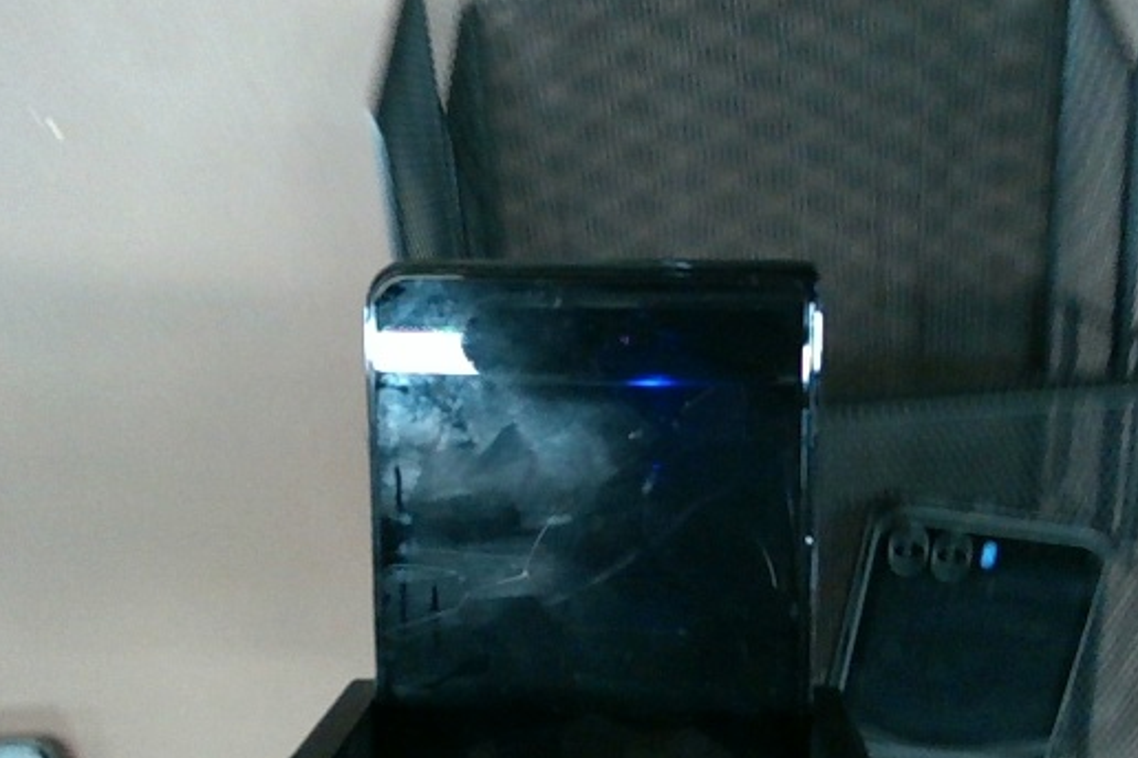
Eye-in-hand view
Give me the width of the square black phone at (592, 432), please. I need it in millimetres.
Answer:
69 mm
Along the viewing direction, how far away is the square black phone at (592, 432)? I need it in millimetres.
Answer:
133 mm
